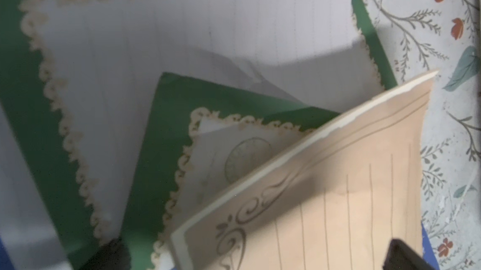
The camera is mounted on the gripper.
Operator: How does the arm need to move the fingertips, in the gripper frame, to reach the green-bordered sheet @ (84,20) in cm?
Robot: left 4.5 centimeters; up 7.1 centimeters; forward 1.2 centimeters
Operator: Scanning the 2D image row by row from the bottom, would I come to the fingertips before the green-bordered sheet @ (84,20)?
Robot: yes
